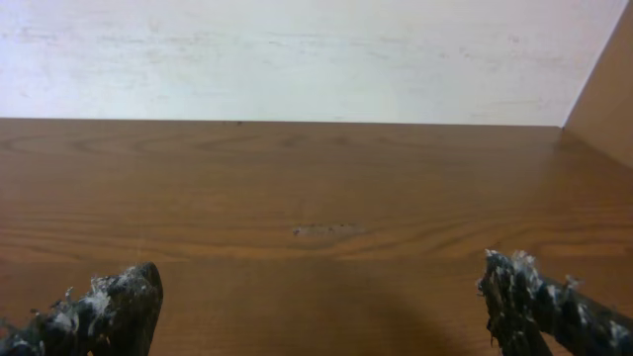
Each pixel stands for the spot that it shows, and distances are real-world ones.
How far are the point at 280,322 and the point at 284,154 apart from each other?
283 millimetres

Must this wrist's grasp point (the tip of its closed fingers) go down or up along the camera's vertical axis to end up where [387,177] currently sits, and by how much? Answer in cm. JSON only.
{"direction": "up", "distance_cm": 3.3}

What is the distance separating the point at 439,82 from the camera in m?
0.58

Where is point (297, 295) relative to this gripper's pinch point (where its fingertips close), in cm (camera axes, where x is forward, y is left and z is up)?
(19.2, 1.4, -7.1)

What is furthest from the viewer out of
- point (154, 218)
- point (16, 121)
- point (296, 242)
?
point (16, 121)

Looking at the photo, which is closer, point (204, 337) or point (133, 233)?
point (204, 337)

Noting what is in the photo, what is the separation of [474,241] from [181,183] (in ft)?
1.20

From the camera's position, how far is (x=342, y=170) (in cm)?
46.9

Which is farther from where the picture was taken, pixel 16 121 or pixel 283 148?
pixel 16 121

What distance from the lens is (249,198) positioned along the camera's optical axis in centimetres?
40.5

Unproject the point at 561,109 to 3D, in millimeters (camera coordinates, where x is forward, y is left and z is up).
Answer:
(620, -484, 131)

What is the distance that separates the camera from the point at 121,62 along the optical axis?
0.54 metres

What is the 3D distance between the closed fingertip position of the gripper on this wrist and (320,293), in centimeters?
20.7

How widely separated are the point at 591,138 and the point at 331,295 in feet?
1.96

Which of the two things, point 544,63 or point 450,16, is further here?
point 544,63

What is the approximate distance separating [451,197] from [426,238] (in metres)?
0.10

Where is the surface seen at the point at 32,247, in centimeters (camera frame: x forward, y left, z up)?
(32.0, 28.4, -7.2)

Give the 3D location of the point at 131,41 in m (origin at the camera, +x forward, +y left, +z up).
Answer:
(0.524, 0.301, 0.223)

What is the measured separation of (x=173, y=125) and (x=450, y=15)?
0.51 m

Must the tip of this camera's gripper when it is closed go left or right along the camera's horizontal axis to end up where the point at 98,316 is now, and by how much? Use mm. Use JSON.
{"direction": "left", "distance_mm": 47}

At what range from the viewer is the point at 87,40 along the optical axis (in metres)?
0.52

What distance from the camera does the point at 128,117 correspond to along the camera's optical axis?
1.934 ft

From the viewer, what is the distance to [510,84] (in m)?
0.59

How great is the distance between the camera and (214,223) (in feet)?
1.18

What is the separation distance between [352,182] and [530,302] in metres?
0.37

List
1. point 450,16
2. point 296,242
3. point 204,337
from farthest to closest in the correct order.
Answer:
point 450,16 > point 296,242 > point 204,337

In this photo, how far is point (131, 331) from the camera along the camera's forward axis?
0.08 metres
